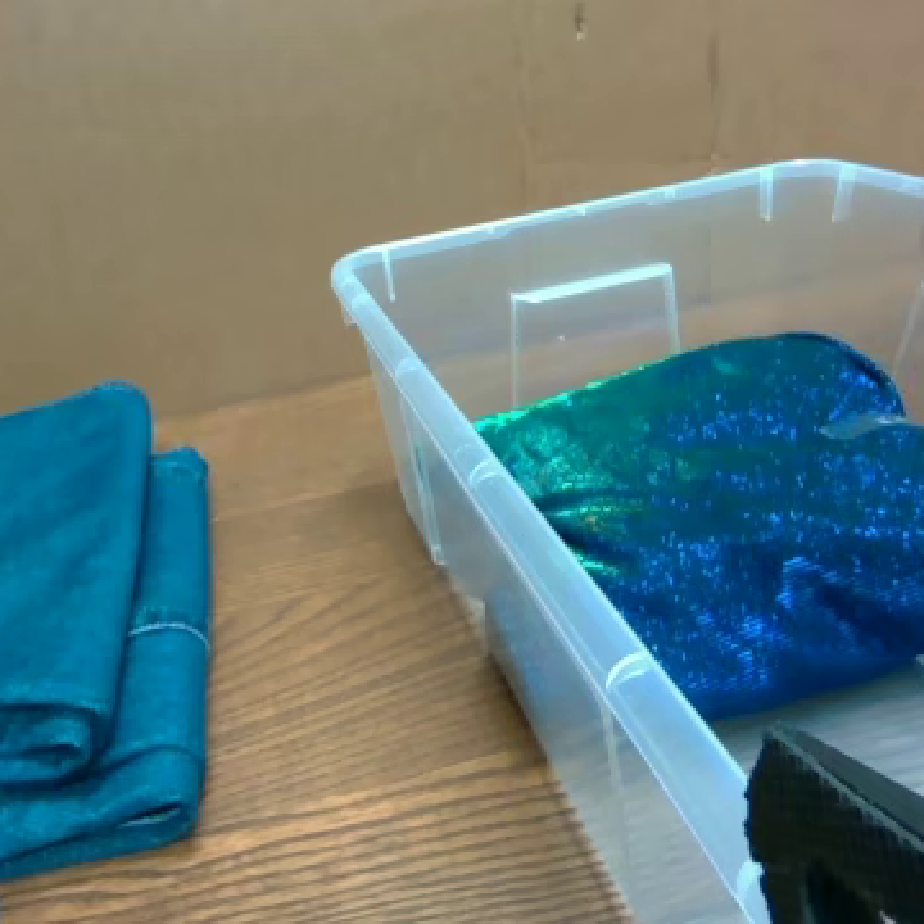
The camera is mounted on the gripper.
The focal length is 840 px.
The arm's lateral step to align the jaws with the cloth at (804, 501) is 0.173 m right.
The estimated depth of the cloth at (804, 501) from the camera is 0.312 m.
